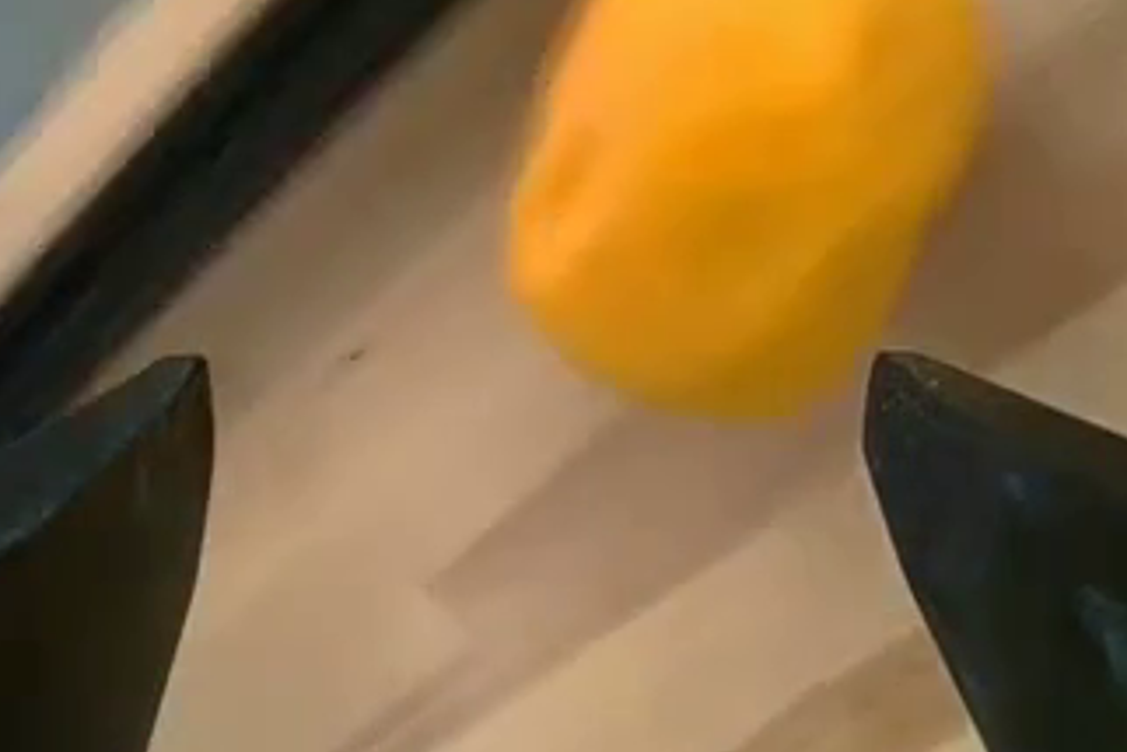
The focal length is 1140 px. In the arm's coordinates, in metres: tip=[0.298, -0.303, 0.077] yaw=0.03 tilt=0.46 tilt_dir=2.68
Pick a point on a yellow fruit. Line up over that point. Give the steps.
Yellow fruit: at (764, 85)
Where the gripper would land: (653, 325)
Offset right in the image ≈ 0.014 m
Offset up in the image ≈ 0.030 m
Image right, in the arm's axes = (cos(yaw), sin(yaw)) = (cos(0.03), sin(0.03)) = (1.000, 0.030)
Image up, in the arm's axes = (-sin(yaw), cos(yaw)) = (-0.030, 1.000)
Move = offset right × image right + offset up × image up = 0.014 × (1.000, 0.030) + 0.030 × (-0.030, 1.000) = (0.013, 0.030) m
New position = tip + move = (0.298, -0.303) + (0.013, 0.030) = (0.311, -0.273) m
Distance to move = √(0.013² + 0.030²) = 0.033 m
Lined up before moving (within 0.02 m)? 0.033 ≥ 0.02, so no
